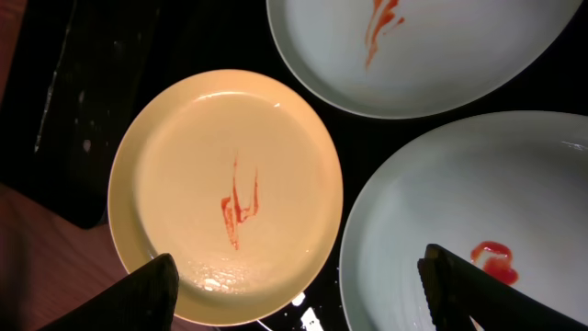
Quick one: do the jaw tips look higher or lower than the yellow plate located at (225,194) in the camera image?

In the camera image, the jaw tips appear lower than the yellow plate located at (225,194).

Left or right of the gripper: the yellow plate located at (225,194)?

To line up with the yellow plate located at (225,194), the gripper must shift left.

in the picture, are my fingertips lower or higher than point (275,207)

The fingertips are lower in the picture.

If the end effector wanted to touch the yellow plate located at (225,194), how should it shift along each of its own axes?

The TCP reaches the yellow plate located at (225,194) after a tool-frame translation of 5.2 centimeters to the left, 4.8 centimeters down and 13.1 centimeters forward.

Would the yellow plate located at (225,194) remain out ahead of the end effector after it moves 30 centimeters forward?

no

